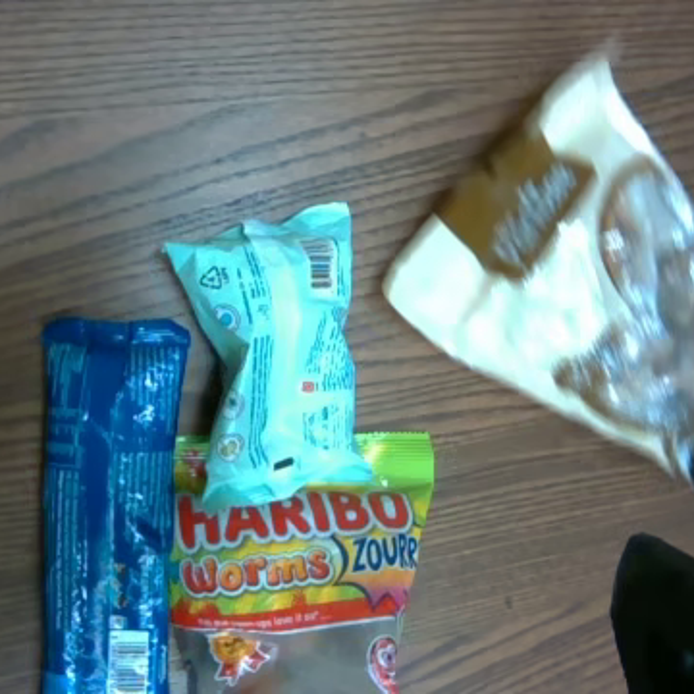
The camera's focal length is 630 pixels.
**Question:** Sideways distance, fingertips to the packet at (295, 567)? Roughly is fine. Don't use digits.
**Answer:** one centimetre right

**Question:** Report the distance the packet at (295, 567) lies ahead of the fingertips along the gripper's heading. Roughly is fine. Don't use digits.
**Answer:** thirteen centimetres

